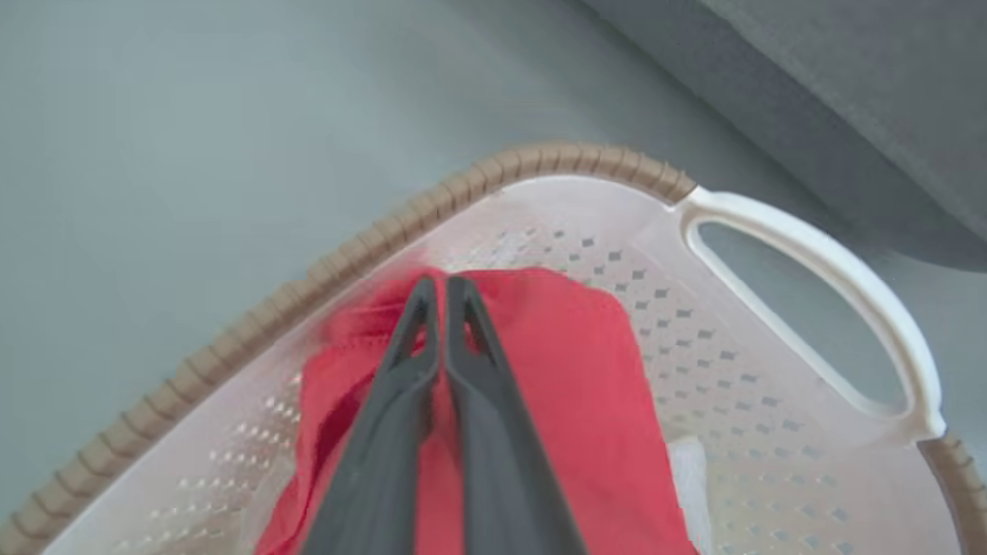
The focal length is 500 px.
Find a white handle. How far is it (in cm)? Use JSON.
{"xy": [743, 213], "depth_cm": 16.0}
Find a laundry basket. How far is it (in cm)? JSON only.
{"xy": [856, 526], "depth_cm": 17.2}
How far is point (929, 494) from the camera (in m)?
0.15
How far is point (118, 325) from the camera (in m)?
0.26
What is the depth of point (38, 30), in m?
0.29
